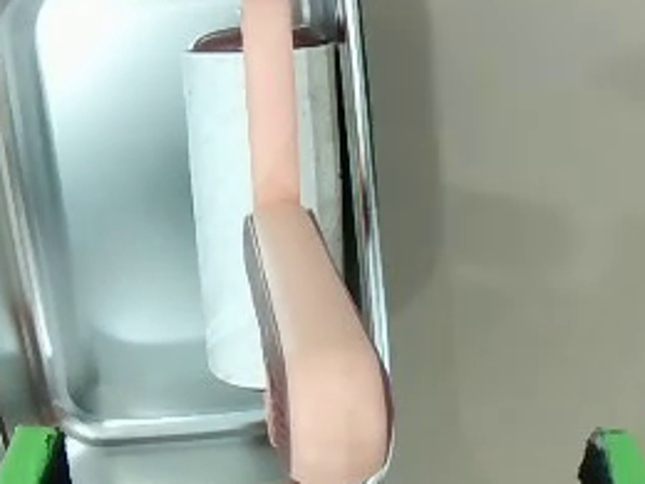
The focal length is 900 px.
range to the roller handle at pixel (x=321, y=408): 0.136 m
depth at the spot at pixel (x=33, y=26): 0.277 m
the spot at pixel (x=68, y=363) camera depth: 0.308 m
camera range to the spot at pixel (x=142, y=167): 0.292 m
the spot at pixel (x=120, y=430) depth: 0.311 m
